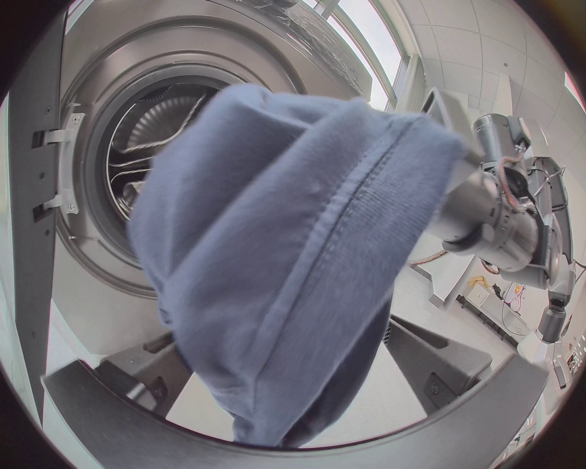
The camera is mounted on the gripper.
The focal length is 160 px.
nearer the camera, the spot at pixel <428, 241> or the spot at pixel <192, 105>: The spot at pixel <192, 105>
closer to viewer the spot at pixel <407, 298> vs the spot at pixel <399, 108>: The spot at pixel <407, 298>
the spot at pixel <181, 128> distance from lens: 0.3 m
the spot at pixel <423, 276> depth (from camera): 1.9 m
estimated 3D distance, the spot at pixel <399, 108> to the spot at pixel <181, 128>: 2.3 m
